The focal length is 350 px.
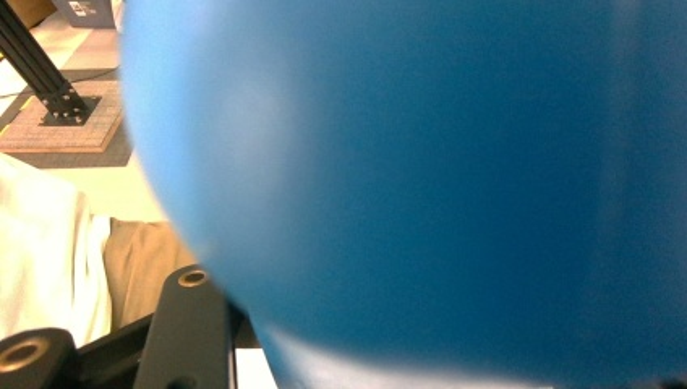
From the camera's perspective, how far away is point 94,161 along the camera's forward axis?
114.6 cm

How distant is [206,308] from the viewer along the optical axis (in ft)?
0.23

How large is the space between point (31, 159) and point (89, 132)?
0.19 m

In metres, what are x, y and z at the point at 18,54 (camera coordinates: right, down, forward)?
(-1.016, -0.437, 1.098)

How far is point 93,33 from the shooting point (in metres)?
1.63

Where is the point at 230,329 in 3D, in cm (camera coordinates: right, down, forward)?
(-2.1, 2.6, 6.7)

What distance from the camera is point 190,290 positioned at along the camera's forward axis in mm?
77

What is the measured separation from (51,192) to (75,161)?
99.5cm

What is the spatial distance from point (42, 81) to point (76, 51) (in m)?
0.46

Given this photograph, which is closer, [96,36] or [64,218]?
[64,218]

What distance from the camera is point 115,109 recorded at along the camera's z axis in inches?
51.34

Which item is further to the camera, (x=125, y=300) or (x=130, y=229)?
(x=130, y=229)

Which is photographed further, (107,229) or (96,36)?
(96,36)

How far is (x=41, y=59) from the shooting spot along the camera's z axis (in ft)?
3.76

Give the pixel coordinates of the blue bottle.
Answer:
(422, 177)

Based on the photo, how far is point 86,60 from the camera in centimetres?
148.8

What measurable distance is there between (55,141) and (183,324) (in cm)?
148.2

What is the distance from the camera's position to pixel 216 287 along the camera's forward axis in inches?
3.09
